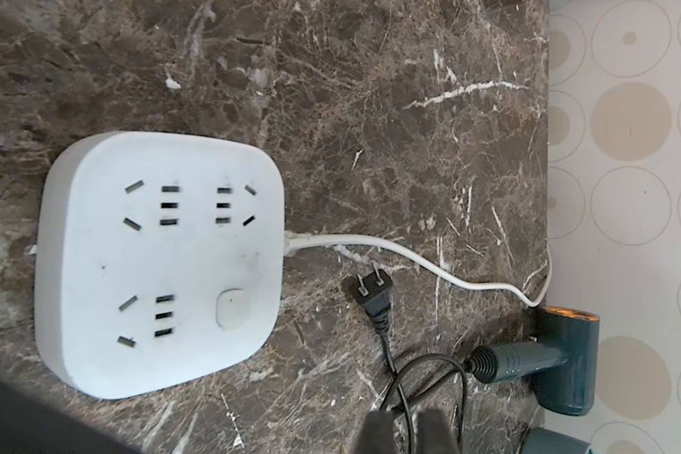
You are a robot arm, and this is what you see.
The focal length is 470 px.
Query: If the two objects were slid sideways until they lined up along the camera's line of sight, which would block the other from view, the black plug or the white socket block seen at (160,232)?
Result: the white socket block
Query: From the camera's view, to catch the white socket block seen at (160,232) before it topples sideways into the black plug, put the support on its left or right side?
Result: right
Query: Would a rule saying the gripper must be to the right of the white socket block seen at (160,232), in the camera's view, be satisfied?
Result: yes
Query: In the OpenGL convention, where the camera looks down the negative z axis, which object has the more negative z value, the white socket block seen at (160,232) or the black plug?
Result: the black plug
